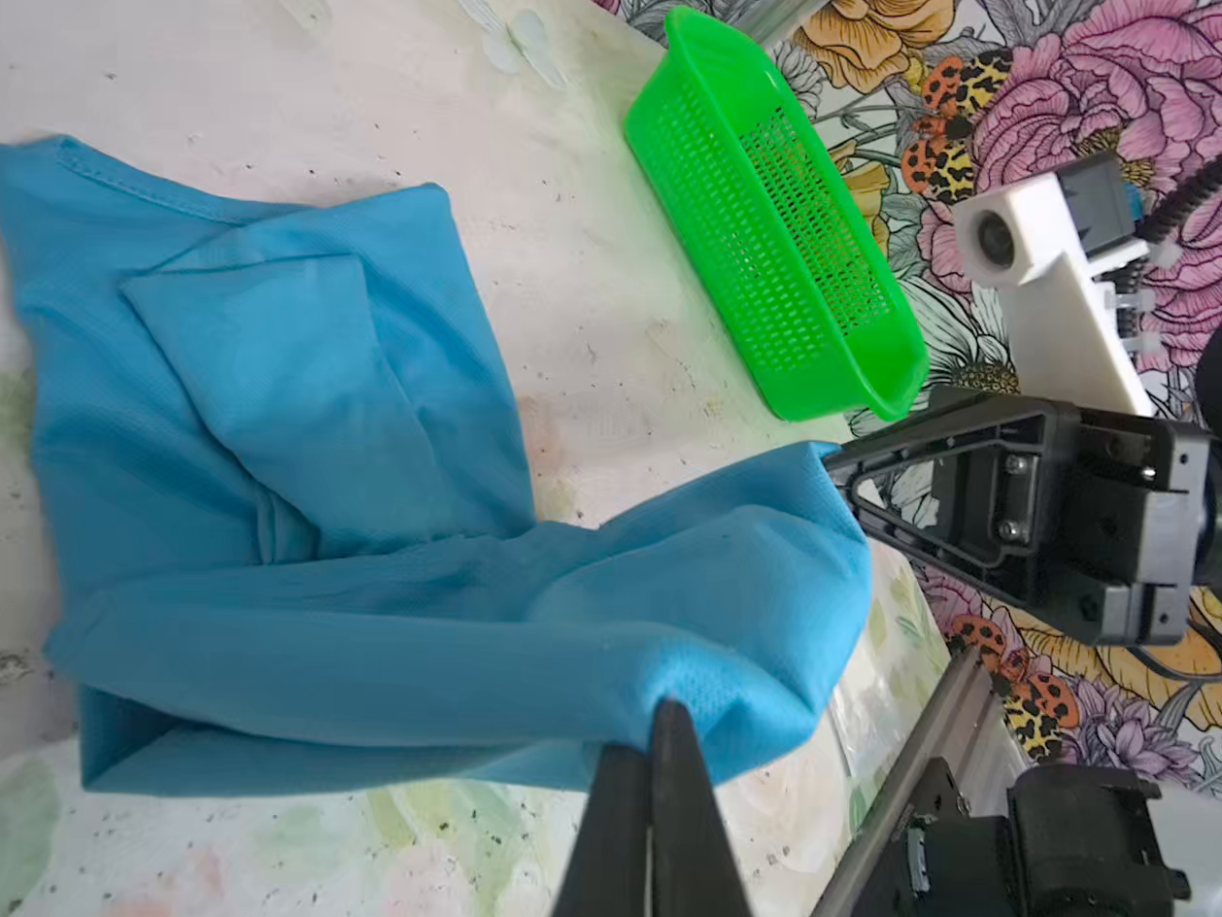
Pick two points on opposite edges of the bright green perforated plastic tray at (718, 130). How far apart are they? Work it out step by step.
True size: about 31.7 cm
Edge pixels: (666, 31), (865, 405)
Size in the image = sqrt((865 - 666)^2 + (405 - 31)^2) = 424 px
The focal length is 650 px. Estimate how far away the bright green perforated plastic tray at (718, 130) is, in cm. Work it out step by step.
Depth = focal length * true size / size in the image = 650 * 31.7 / 424 = 48.6 cm
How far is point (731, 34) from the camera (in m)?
0.640
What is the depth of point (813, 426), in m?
0.637
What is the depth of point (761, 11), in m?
0.811
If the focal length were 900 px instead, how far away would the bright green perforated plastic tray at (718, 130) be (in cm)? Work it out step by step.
Depth = focal length * true size / size in the image = 900 * 31.7 / 424 = 67.3 cm
